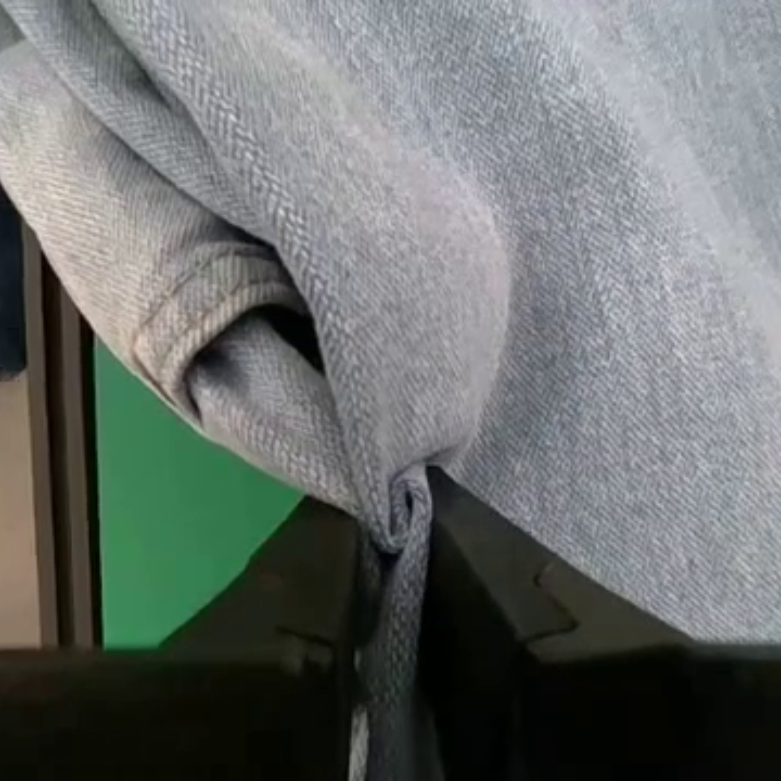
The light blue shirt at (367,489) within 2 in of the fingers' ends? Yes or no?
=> Yes.
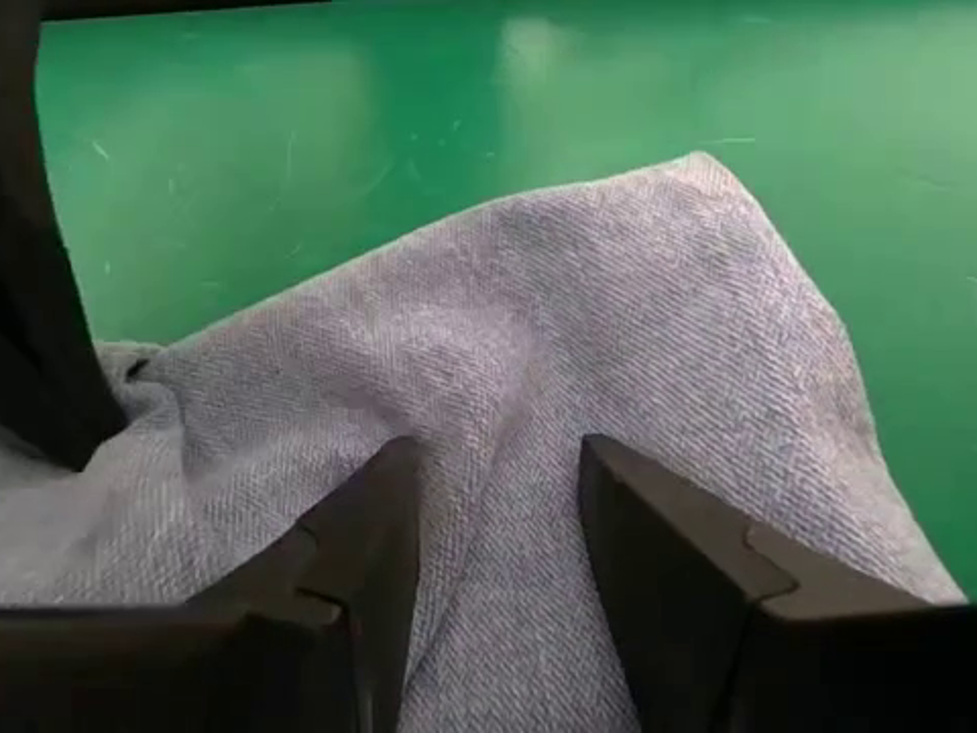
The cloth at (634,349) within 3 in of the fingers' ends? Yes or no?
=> Yes.
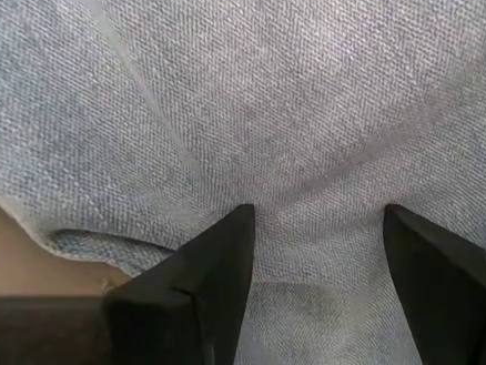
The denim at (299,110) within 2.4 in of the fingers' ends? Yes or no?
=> Yes.
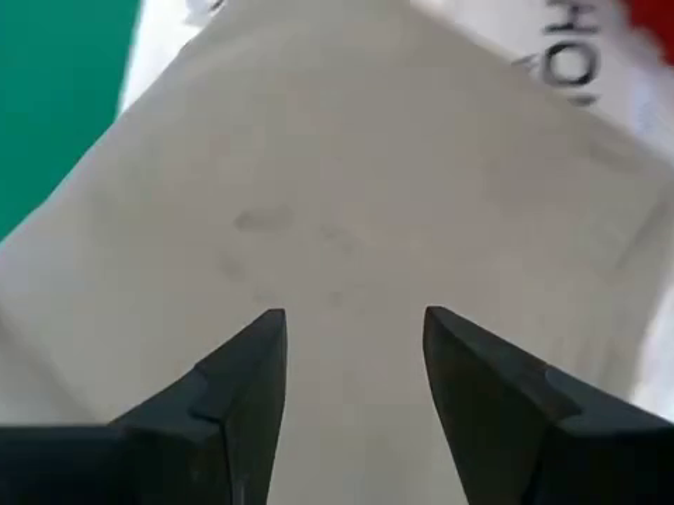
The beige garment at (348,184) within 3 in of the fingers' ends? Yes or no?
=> No.
